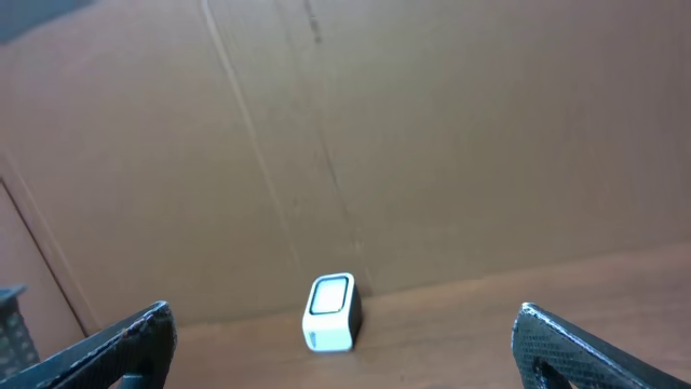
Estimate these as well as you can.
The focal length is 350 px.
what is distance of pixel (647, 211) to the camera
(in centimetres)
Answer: Around 60.7 centimetres.
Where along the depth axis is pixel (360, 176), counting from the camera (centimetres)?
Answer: 70.4 centimetres.
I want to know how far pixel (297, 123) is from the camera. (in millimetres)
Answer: 696 millimetres from the camera.
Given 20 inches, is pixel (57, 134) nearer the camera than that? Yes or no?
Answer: no
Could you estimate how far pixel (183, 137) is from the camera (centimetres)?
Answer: Close to 75.7 centimetres.
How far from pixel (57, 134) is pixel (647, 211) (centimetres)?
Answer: Straight line: 124.7 centimetres.
